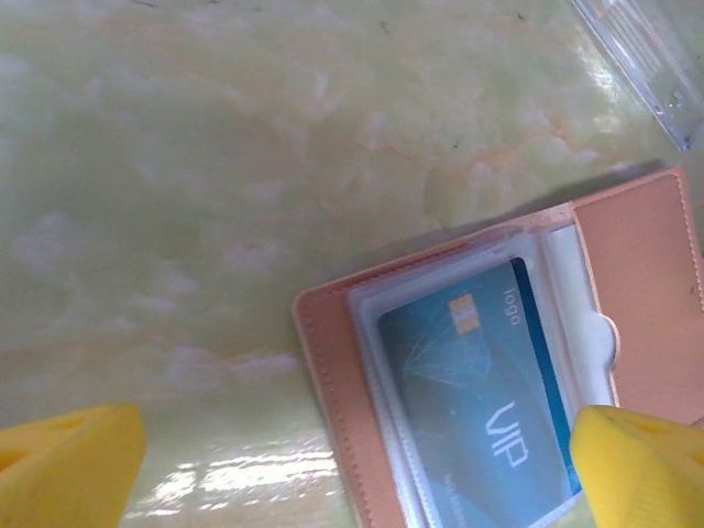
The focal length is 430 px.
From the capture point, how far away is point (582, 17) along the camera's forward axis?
0.159m

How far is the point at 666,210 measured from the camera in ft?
0.569

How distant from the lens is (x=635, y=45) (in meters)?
0.167

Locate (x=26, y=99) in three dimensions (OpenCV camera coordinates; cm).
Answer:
(-7.8, -4.0, 10.3)

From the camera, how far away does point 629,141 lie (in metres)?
0.167

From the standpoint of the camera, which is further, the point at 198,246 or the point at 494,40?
the point at 494,40

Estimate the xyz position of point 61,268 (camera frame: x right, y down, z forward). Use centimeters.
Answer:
(-7.2, 0.1, 10.6)

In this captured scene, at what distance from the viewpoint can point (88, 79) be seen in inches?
4.22

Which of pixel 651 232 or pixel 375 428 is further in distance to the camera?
pixel 651 232

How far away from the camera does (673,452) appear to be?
6.8cm

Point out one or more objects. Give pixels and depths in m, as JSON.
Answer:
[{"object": "table", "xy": [242, 473], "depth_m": 0.121}]

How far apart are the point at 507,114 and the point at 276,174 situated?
8.3 centimetres

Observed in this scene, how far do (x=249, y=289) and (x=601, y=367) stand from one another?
12.8cm

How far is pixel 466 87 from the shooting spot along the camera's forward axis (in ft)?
0.469

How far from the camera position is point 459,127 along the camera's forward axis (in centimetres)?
14.2

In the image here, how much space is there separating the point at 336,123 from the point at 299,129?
0.037ft

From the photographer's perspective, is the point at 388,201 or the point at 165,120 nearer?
the point at 165,120

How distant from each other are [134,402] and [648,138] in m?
0.204
